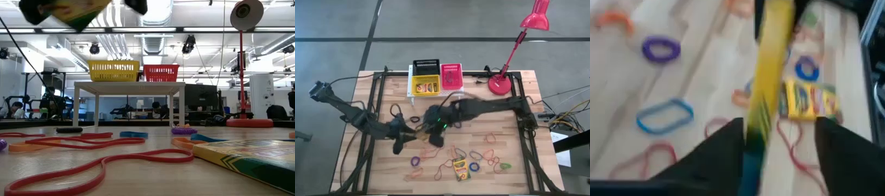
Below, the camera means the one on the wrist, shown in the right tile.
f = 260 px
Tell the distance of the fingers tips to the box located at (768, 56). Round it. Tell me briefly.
From the end effector fingertips to the box located at (768, 56) it is 3 cm.
